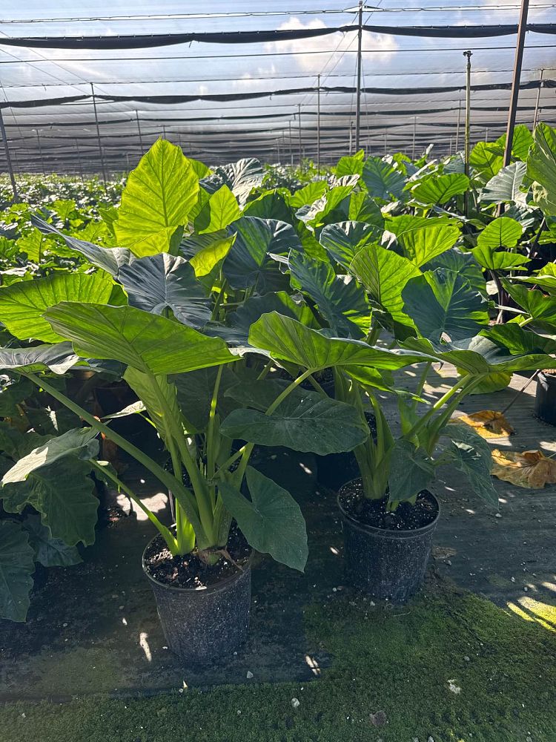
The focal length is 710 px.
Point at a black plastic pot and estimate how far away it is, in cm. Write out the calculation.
Pixel: (204, 617)
Endpoints: (160, 620), (247, 613)
Size in the image = √((247 − 160)² + (620 − 613)²) = 87 px
Actual size ≈ 24.9 cm
Depth = focal length × actual size / size in the image = 710 × 24.9 / 87 = 203.2 cm
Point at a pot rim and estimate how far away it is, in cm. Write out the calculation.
Pixel: (196, 591)
Endpoints: (145, 576), (249, 573)
Size in the image = √((249 − 145)² + (576 − 573)²) = 104 px
Actual size ≈ 28.7 cm
Depth = focal length × actual size / size in the image = 710 × 28.7 / 104 = 195.9 cm
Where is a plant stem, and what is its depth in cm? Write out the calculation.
Pixel: (127, 448)
Endpoints: (21, 371), (202, 528)
Size in the image = √((202 − 21)² + (528 − 371)²) = 240 px
Actual size ≈ 63.2 cm
Depth = focal length × actual size / size in the image = 710 × 63.2 / 240 = 187.0 cm
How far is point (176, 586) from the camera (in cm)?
198.5
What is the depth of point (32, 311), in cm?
162.9
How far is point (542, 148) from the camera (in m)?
2.030
